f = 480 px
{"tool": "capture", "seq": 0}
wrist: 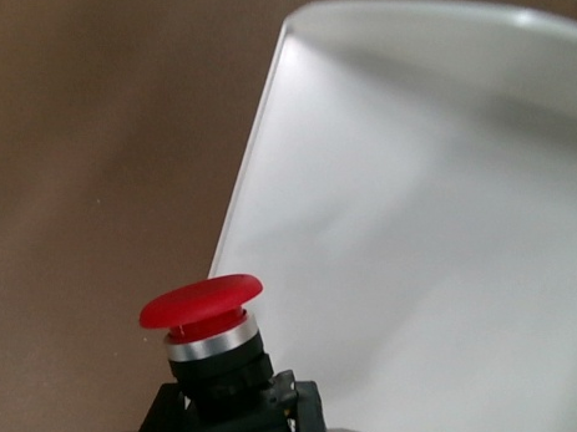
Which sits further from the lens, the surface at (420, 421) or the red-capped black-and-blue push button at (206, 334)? the surface at (420, 421)
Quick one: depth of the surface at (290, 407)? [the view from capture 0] 14.1 cm
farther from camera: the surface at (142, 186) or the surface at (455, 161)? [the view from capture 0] the surface at (142, 186)
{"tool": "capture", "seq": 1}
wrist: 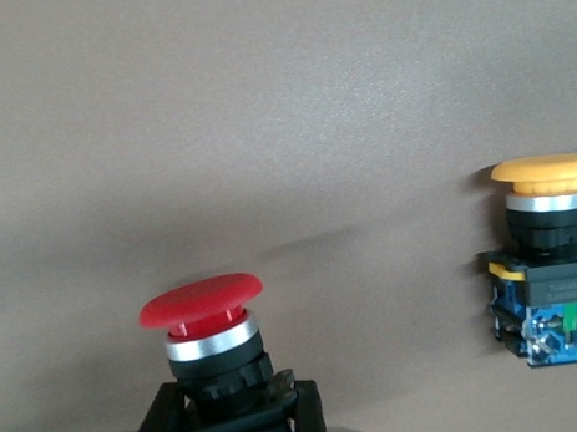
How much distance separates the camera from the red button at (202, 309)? 14.0 cm
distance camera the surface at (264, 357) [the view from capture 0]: 14.5 cm
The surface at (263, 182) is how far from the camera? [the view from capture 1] 19.9 cm
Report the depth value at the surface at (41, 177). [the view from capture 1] 19.3 cm
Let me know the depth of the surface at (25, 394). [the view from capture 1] 20.1 cm
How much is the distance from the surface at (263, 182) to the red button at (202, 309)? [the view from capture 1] 7.4 cm
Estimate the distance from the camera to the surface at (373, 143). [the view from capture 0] 22.1 cm
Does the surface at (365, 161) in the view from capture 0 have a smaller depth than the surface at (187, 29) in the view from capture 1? no
